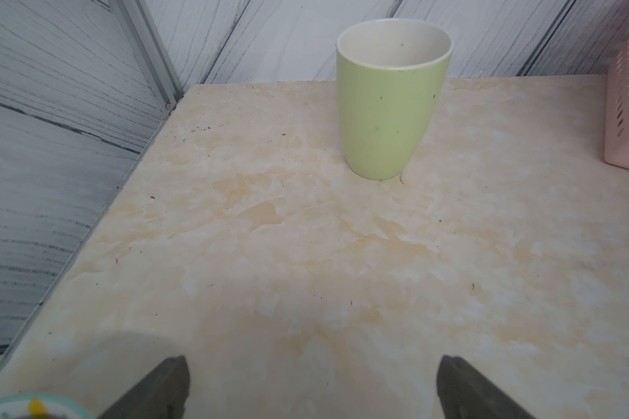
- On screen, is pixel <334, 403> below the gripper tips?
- Yes
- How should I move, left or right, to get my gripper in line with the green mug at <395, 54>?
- Right
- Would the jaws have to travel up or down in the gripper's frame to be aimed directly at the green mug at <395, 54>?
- Up
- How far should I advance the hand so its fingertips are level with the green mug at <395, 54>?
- 182 millimetres
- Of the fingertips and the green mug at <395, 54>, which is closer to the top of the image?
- The green mug at <395, 54>
